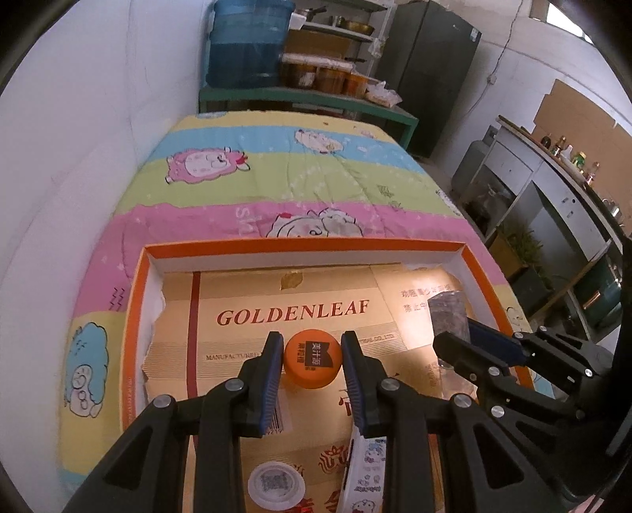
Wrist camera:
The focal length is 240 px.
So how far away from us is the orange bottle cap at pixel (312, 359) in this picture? 0.113 m
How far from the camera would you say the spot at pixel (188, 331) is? 0.145 m
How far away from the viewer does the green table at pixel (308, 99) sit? 0.651 m
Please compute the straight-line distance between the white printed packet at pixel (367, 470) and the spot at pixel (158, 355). 0.146 m
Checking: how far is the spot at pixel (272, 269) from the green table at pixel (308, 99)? 0.742 m
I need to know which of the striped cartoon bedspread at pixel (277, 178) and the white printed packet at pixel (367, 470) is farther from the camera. the striped cartoon bedspread
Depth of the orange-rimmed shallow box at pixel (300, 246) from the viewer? 0.181 m
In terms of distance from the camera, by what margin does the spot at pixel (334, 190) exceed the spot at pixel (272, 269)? 0.095 m
